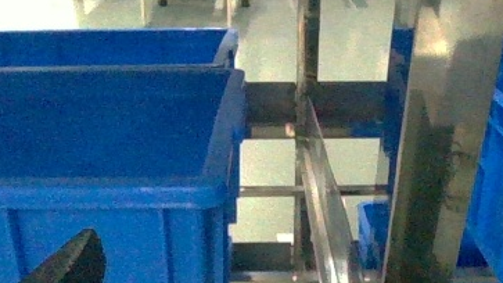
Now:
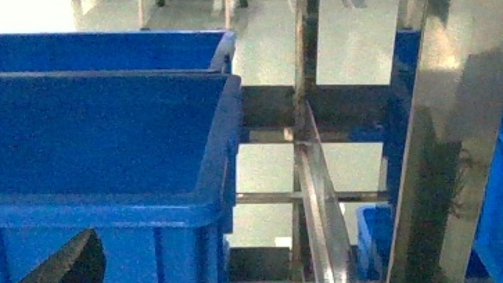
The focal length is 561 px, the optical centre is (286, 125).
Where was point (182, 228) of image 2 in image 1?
[189, 209]
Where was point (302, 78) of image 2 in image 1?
[304, 75]
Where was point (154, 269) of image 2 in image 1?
[162, 251]
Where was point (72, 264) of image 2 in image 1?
on the gripper
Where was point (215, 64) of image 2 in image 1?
[219, 59]
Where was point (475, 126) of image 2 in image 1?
[467, 108]
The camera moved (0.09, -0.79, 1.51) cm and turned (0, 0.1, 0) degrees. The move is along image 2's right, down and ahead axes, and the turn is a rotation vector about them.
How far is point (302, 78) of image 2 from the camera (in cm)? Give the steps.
Match in image 1: (304, 75)
Lens distortion: small
Without the rotation = (304, 75) rotated by (0, -0.1, 0) degrees = (303, 75)
Parallax in y = 75 - 78 = -3 px, too small to triangulate
Estimated depth ≈ 101.8 cm
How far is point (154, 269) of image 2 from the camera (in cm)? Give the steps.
Match in image 1: (162, 251)
Lens distortion: small
Without the rotation = (162, 251) rotated by (0, -0.1, 0) degrees = (161, 251)
Parallax in y = 251 - 269 = -18 px
Pixels from centre = 251 - 125 = 126 px
Depth = (focal length * move down - pixels from centre * move ahead) / parallax = (561 * (-0.79) - 126 * 1.51) / (-18) = (-443.19 - 190.26) / (-18) = -633.45 / (-18) = 35.2 cm
